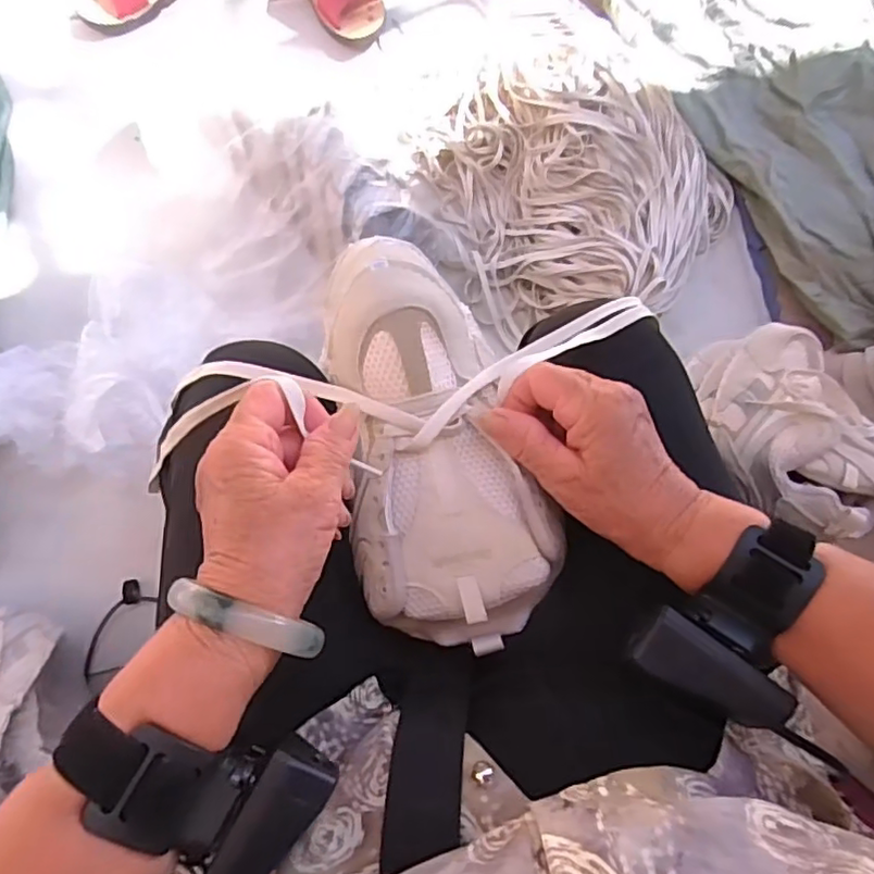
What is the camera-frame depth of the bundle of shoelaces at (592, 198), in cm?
83.4
